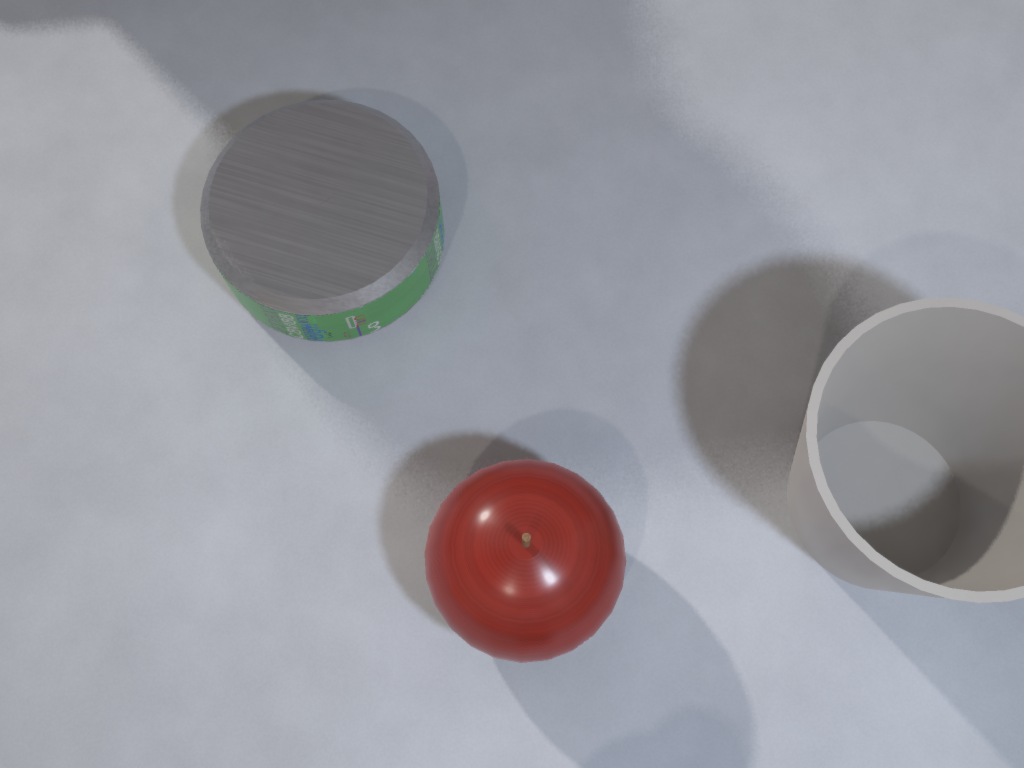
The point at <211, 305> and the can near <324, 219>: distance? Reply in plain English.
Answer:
The real-world distance between the point at <211, 305> and the can near <324, 219> is approximately 6.2 centimeters.
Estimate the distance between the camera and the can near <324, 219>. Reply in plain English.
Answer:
The estimated depth of the can near <324, 219> from the camera is 37.5 centimeters.
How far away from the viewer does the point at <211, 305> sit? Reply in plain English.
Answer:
The point at <211, 305> sits 40.2 centimeters from the camera.
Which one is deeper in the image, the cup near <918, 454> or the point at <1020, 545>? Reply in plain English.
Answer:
Of the point at <1020, 545> and the cup near <918, 454>, the one with the larger depth is the cup near <918, 454>.
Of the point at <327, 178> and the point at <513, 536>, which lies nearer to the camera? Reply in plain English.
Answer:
When the point at <327, 178> and the point at <513, 536> are compared by distance to the camera, the closer is the point at <513, 536>.
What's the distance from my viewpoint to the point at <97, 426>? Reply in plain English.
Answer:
The camera sees the point at <97, 426> at a depth of 38.8 centimeters.
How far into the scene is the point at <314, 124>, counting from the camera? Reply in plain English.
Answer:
Looking through the camera, the point at <314, 124> is about 38.6 centimeters away.
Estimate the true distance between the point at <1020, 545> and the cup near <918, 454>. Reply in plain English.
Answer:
As the crow flies, the point at <1020, 545> to the cup near <918, 454> is 5.9 centimeters.
